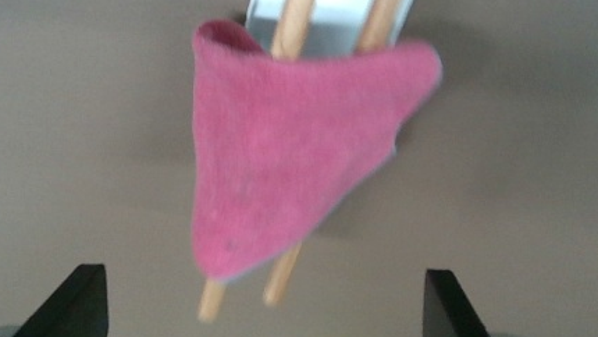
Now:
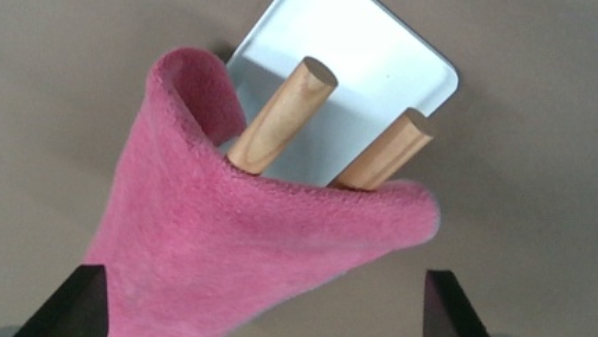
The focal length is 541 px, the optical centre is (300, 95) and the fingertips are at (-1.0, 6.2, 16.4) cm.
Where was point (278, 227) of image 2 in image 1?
[323, 91]
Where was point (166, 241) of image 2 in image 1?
[250, 133]
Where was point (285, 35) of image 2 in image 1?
out of view
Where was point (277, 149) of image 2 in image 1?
[301, 33]
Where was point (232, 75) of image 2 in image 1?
[252, 34]
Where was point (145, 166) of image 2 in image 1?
[215, 101]
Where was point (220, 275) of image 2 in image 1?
[297, 149]
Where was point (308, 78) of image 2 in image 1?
out of view
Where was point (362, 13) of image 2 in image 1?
out of view
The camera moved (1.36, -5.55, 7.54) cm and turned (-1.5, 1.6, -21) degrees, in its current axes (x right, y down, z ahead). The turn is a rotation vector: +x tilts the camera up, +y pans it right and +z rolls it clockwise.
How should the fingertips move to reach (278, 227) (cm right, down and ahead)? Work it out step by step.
In image 1: (323, 91)
Lens distortion: small
Without the rotation = (323, 91) rotated by (1.5, -1.6, 21) degrees = (311, 83)
Disparity in y = 83 - 227 = -144 px
Pixels from centre = 83 - 95 = -12 px
Depth = (focal length * move down - pixels from centre * move ahead) / disparity = (541 * (-5.55) - (-12) * 7.54) / (-144) = (-3002.55 - (-90.48)) / (-144) = -2912.07 / (-144) = 20.2 cm
Right of the camera = (x - centre x) * depth / focal length = (278 - 300) * 20.2 / 541 = -0.8 cm
Down from the camera = (y - centre y) * depth / focal length = (227 - 95) * 20.2 / 541 = 4.9 cm
Offset = (right, down, depth) - fingertips = (-0.8, 4.9, 20.2) - (-1.0, 6.2, 16.4) = (0.2, -1.3, 3.8) cm
Would closing now pinch that exact spot? no
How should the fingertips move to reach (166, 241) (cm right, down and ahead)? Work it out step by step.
In image 1: (250, 133)
Lens distortion: small
Without the rotation = (250, 133) rotated by (1.5, -1.6, 21) degrees = (227, 96)
Disparity in y = 96 - 241 = -145 px
Pixels from centre = 96 - 95 = 1 px
Depth = (focal length * move down - pixels from centre * move ahead) / disparity = (541 * (-5.55) - 1 * 7.54) / (-145) = (-3002.55 - 7.54) / (-145) = -3010.09 / (-145) = 20.8 cm
Right of the camera = (x - centre x) * depth / focal length = (166 - 300) * 20.8 / 541 = -5.2 cm
Down from the camera = (y - centre y) * depth / focal length = (241 - 95) * 20.8 / 541 = 5.6 cm
Offset = (right, down, depth) - fingertips = (-5.2, 5.6, 20.8) - (-1.0, 6.2, 16.4) = (-4.2, -0.6, 4.4) cm
Would closing now pinch that exact spot? no
